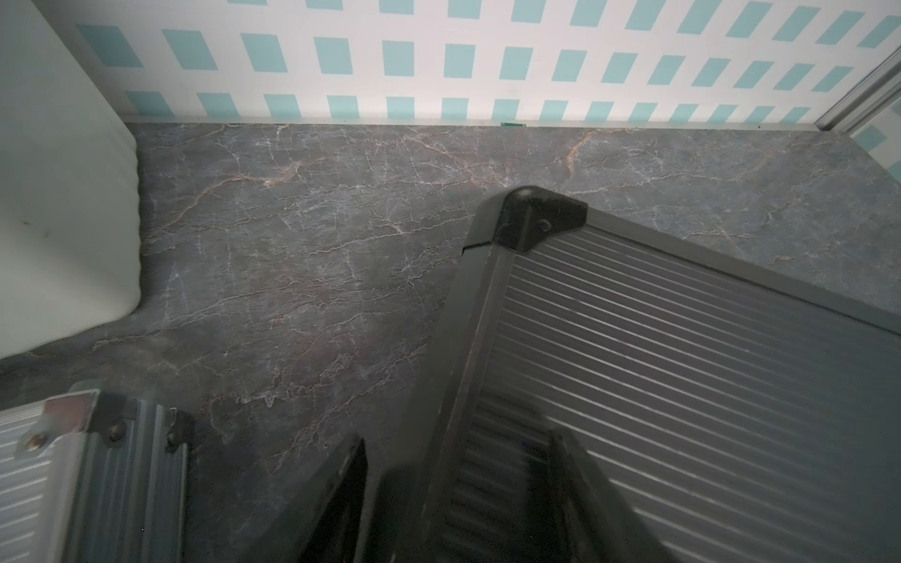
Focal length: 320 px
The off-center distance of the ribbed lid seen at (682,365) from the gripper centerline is 91 mm to the right.
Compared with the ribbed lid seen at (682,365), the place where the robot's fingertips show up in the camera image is lower.
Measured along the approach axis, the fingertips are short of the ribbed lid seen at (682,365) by 34 mm.
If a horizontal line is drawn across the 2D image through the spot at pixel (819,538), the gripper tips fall above it.
